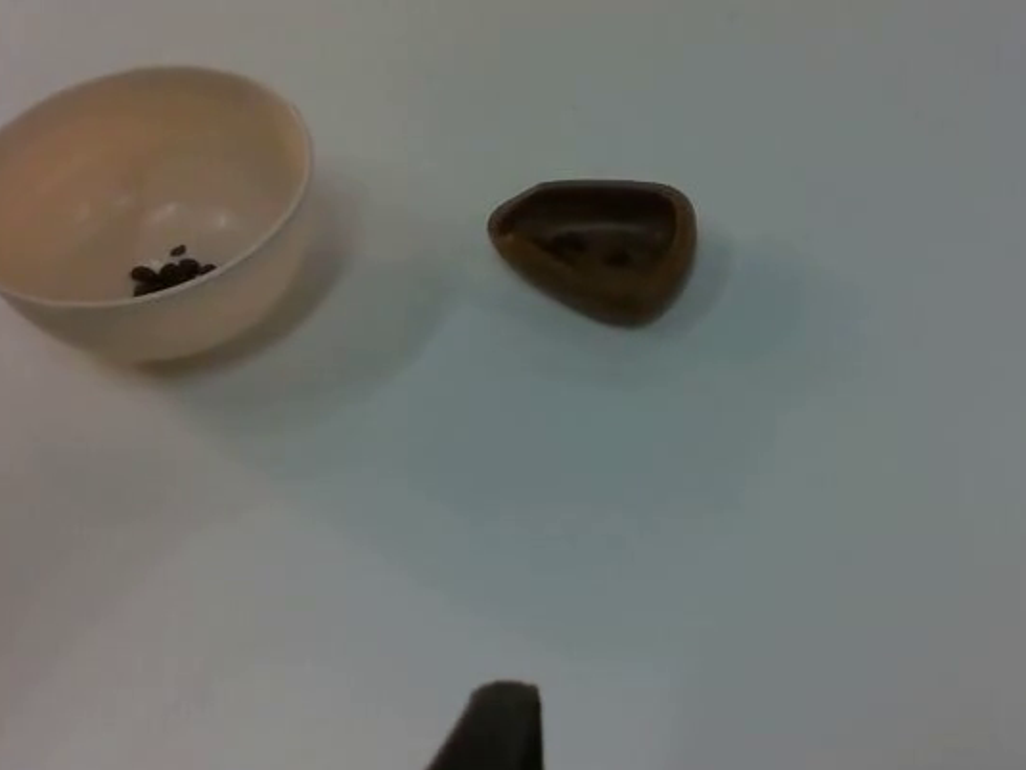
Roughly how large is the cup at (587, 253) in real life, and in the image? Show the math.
Actual size ~ 8.6 cm
Endpoints: (500, 253), (695, 253)
Apparent size = 695 - 500 = 195 px
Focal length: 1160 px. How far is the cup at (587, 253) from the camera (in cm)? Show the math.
Distance = focal length * actual size / apparent size = 1160 * 8.6 / 195 = 51.2 cm
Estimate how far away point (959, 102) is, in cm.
58.3
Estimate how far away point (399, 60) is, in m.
0.624
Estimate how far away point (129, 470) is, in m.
0.472
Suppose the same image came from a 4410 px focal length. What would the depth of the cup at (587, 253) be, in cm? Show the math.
Distance = focal length * actual size / apparent size = 4410 * 8.6 / 195 = 194.5 cm
